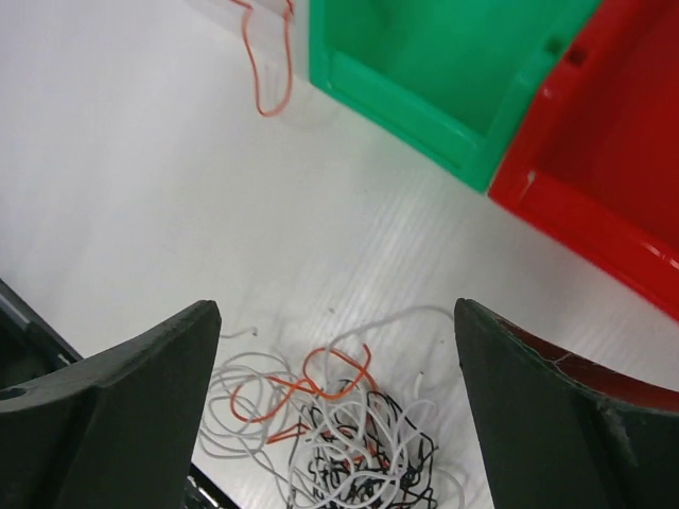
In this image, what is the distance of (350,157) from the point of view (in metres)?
0.29

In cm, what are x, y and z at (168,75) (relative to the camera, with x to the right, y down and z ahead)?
(-13.0, -13.5, 34.5)

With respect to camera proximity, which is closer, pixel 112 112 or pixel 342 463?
pixel 342 463

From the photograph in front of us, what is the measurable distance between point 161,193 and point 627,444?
338 millimetres

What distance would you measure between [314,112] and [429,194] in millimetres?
94

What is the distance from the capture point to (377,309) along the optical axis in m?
0.28

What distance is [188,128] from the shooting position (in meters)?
0.34

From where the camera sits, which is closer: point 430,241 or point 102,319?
point 430,241

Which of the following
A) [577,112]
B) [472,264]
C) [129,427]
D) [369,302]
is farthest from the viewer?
[369,302]

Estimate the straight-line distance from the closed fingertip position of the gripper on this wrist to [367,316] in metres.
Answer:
0.13

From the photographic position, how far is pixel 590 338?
0.761 ft

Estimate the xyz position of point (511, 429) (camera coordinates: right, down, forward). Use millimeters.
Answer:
(38, 39, 101)

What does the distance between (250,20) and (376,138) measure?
0.428 feet

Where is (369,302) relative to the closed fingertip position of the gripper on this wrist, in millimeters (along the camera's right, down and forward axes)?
(20, 12, 128)

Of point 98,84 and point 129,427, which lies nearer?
point 129,427

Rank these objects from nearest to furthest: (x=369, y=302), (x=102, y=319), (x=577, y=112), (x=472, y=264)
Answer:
(x=577, y=112) → (x=472, y=264) → (x=369, y=302) → (x=102, y=319)

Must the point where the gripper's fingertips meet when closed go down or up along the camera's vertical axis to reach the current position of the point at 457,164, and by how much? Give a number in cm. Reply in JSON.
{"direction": "up", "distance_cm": 6.2}

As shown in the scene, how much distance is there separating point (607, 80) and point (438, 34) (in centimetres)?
9.4

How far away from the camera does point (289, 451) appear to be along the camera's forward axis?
0.969 ft

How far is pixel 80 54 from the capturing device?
0.38 meters

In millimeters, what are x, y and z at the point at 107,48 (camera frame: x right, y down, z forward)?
(-189, -168, 371)

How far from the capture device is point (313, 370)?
11.42 inches

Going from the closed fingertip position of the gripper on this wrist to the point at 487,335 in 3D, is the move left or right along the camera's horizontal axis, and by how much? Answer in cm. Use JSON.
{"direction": "right", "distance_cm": 3.9}

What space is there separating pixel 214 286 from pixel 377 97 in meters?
0.17

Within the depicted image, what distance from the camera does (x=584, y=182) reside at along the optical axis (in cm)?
23.4

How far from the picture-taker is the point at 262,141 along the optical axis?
1.020 ft

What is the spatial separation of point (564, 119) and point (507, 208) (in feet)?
0.15
